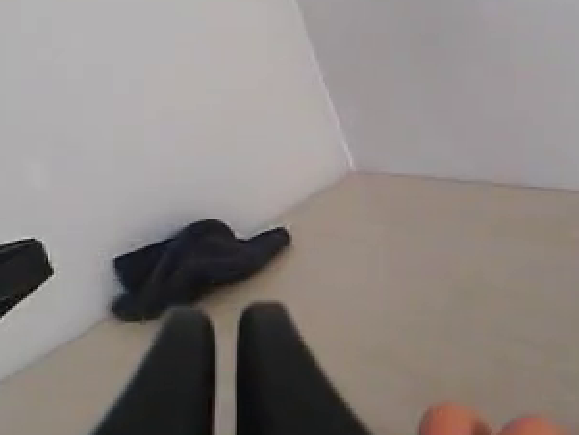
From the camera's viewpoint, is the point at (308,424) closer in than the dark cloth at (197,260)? yes
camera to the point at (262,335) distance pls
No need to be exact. Its depth is about 11 cm.
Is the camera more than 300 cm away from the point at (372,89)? no
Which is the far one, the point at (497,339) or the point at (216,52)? I'd go with the point at (216,52).
